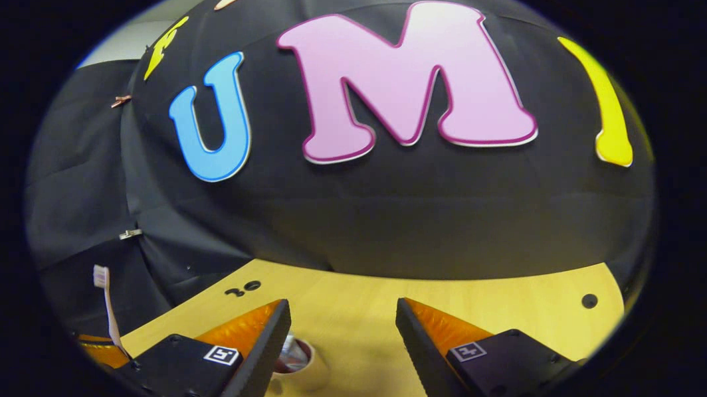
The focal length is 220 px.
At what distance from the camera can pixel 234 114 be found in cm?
34.0

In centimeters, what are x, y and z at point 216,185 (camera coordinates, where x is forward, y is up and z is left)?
(45.7, 4.2, 34.1)

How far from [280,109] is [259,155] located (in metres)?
0.112

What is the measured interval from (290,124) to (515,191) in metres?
0.384

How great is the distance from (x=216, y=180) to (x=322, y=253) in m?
0.321

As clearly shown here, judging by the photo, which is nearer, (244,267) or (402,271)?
(402,271)

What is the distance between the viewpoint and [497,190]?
0.278 m

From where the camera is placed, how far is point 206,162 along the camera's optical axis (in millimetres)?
413

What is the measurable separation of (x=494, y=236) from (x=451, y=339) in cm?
31.2

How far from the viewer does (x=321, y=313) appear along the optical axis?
1.214ft

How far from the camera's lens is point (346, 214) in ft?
1.284

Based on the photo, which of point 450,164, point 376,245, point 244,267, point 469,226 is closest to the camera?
point 450,164

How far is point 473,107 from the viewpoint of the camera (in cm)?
23.4

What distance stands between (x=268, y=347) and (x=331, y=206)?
0.322 m

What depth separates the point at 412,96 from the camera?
255 mm

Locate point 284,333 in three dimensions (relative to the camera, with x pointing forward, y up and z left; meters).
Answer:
(0.108, -0.100, 0.044)

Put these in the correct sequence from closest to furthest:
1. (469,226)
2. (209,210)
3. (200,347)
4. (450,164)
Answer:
1. (200,347)
2. (450,164)
3. (469,226)
4. (209,210)

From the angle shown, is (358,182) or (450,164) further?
(358,182)

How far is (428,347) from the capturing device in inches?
2.88

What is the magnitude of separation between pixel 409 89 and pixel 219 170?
423mm

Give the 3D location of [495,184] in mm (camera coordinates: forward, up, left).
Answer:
(276, 27, -217)

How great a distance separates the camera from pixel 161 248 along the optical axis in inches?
22.48

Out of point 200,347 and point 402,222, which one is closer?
point 200,347
